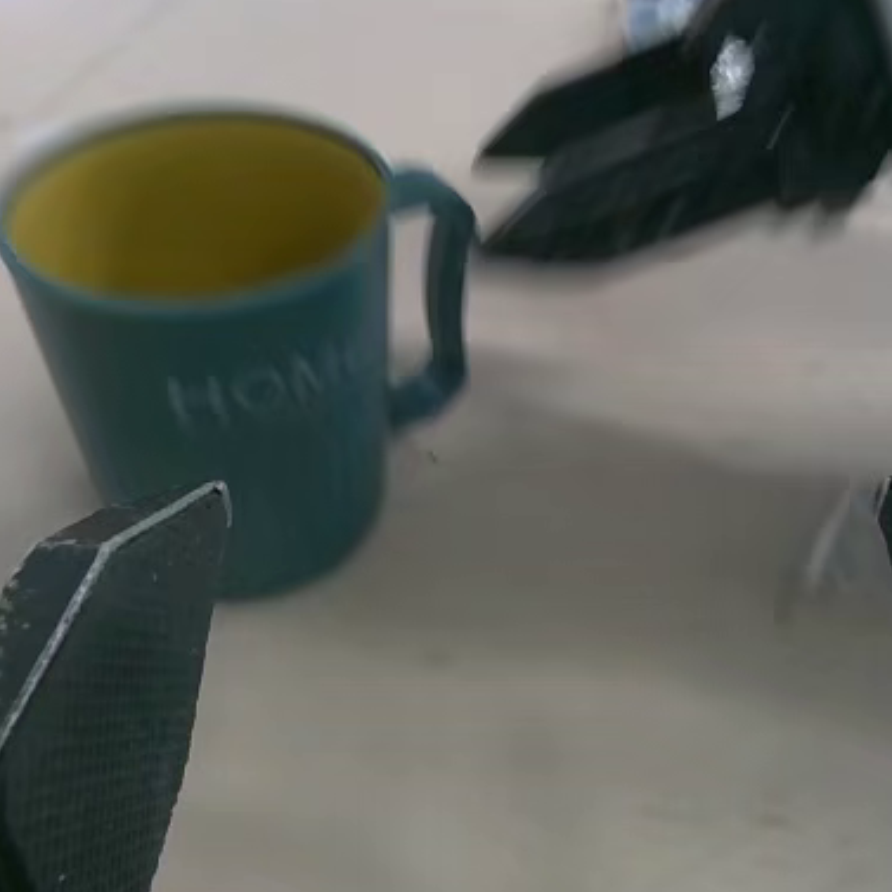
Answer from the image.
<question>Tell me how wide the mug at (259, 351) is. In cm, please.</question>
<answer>About 10.0 cm across.</answer>
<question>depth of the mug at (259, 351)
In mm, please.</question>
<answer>The depth is 185 mm.</answer>
